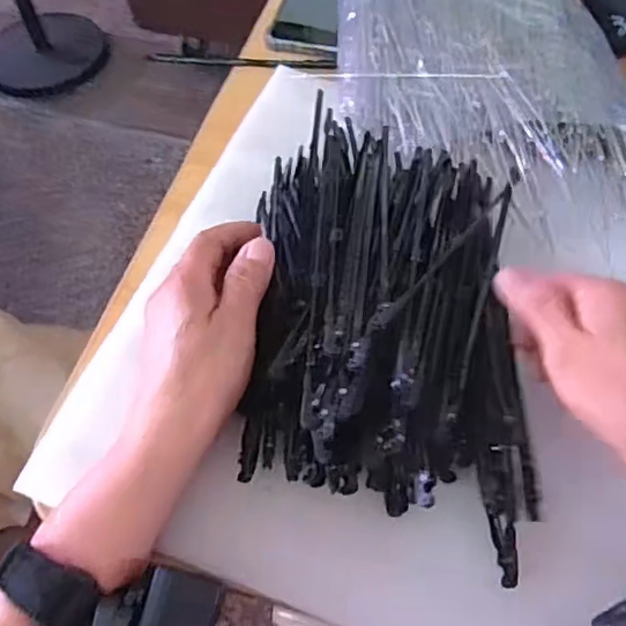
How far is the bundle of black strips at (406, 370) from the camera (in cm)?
38.0
